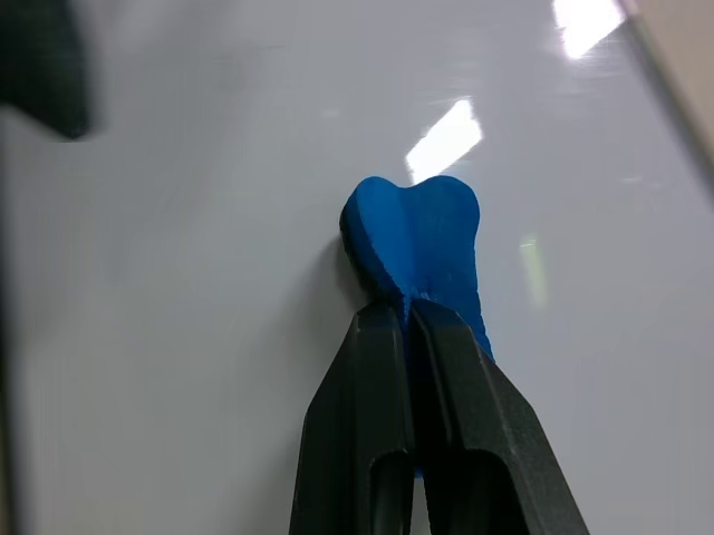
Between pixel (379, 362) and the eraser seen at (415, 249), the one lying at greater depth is the eraser seen at (415, 249).
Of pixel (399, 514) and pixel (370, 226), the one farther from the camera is pixel (370, 226).
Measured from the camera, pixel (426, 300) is 9.5cm away.
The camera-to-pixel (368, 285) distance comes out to 10.5cm.
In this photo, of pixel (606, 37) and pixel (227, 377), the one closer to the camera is pixel (227, 377).
